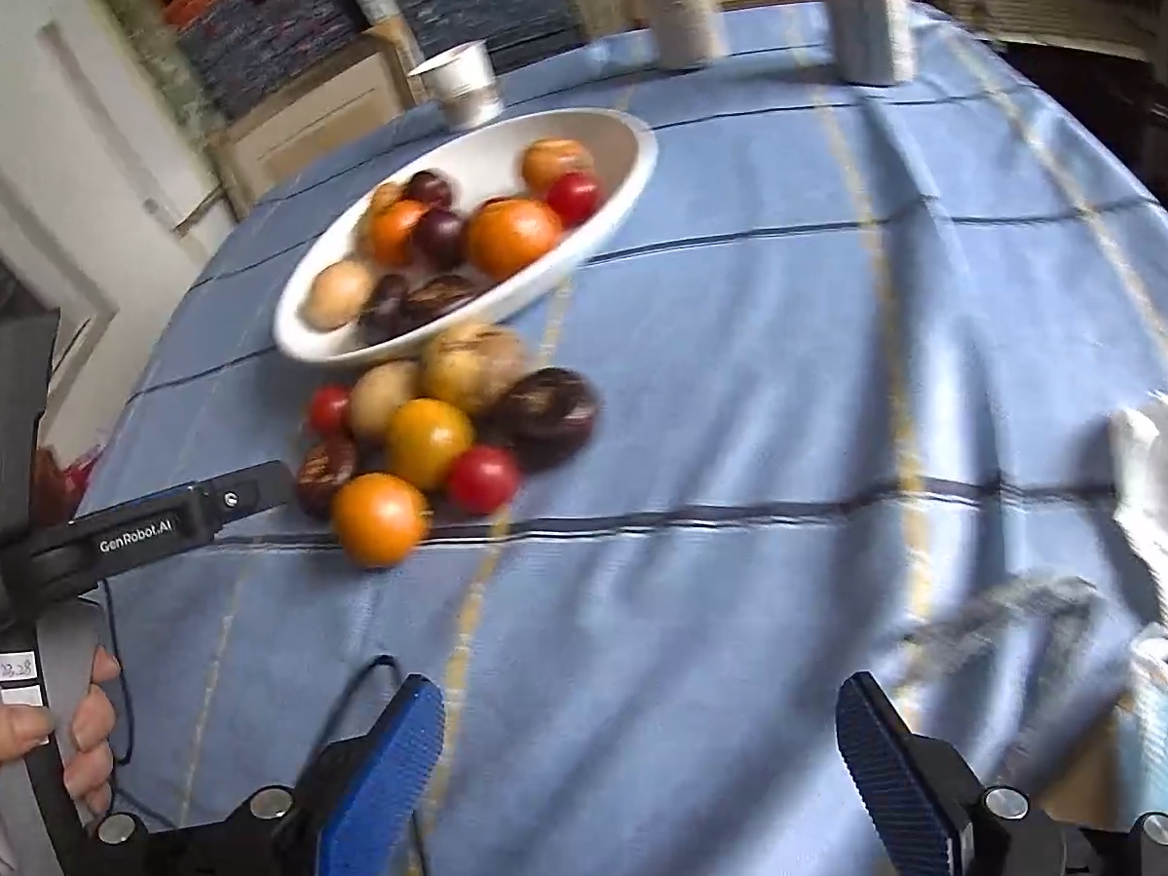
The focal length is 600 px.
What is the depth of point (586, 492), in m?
0.228
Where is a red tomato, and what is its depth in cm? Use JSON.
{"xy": [484, 476], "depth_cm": 22.0}
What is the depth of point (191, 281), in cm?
116.8
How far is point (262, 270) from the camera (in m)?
0.471
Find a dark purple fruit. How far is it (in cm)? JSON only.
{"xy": [441, 230], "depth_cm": 30.1}
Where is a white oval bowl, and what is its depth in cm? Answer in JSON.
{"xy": [479, 160], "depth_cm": 38.2}
